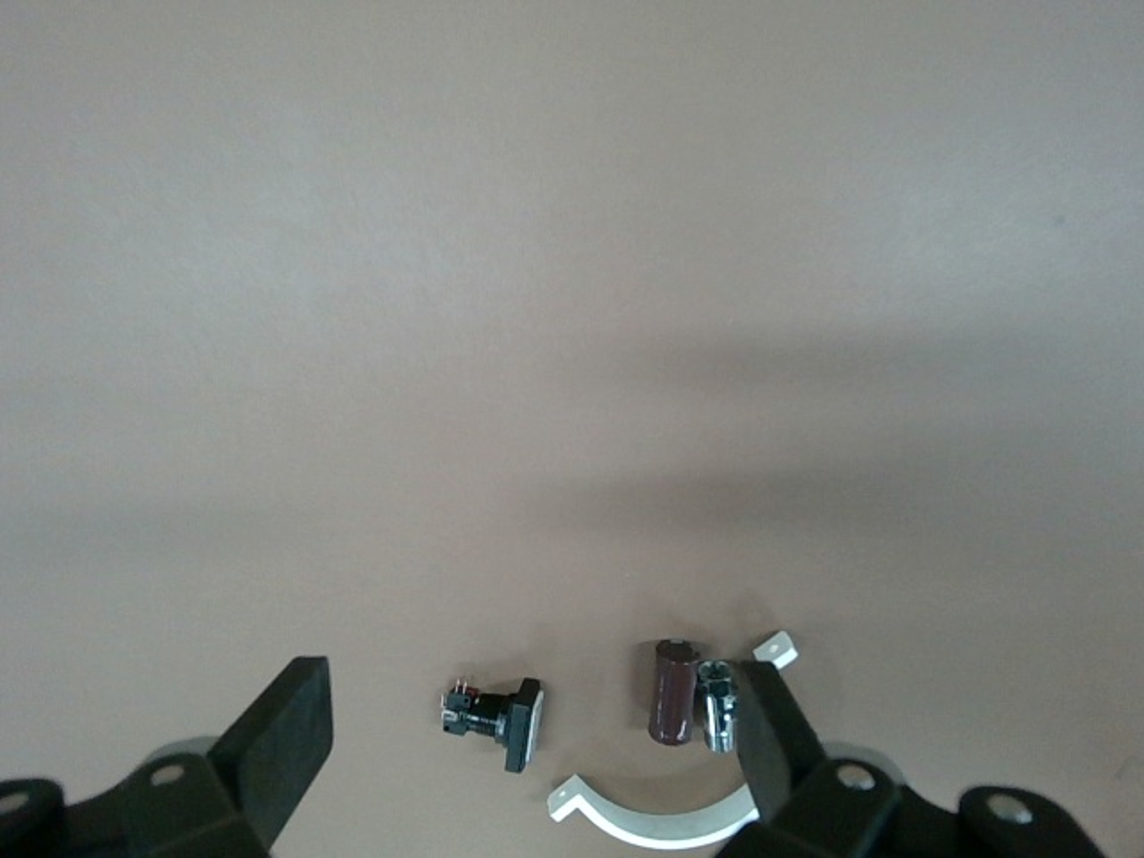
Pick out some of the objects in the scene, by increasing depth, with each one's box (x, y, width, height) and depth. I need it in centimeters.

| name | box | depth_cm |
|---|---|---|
| dark brown cylinder | [649, 638, 52, 107] | 44.3 |
| silver metal cylinder | [697, 661, 39, 93] | 44.8 |
| white curved handle | [547, 631, 250, 220] | 47.1 |

